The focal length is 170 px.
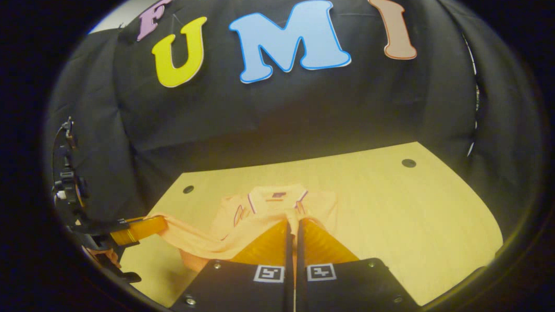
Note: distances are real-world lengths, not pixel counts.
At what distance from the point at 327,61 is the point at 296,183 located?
436 millimetres

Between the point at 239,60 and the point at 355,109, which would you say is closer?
the point at 239,60

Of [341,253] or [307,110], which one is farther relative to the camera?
[307,110]

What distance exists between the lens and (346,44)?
0.357 metres

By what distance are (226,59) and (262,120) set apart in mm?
269

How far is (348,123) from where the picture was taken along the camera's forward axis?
522mm

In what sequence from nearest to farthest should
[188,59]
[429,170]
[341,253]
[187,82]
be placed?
1. [341,253]
2. [429,170]
3. [188,59]
4. [187,82]

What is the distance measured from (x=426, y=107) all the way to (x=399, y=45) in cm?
29.7

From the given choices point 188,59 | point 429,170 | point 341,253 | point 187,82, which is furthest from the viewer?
point 187,82

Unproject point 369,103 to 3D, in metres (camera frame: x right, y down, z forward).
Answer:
(0.304, -0.197, 0.469)

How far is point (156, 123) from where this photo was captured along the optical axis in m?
0.591

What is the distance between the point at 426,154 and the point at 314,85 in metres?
0.502

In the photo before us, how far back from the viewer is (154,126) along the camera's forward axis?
0.599 metres

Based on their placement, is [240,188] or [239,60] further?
[240,188]

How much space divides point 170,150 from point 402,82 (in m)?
0.985

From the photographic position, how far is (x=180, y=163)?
69.3cm

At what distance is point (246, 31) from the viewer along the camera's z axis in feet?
1.231

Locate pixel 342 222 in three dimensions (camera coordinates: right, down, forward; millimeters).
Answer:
(145, 175, 333)

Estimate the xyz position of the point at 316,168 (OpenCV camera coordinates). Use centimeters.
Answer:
(13.3, 4.9, 55.9)

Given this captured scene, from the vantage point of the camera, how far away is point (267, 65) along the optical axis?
436mm

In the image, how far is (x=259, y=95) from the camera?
0.493 meters

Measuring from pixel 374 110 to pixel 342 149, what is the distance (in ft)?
0.678

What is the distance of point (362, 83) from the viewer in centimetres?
43.0
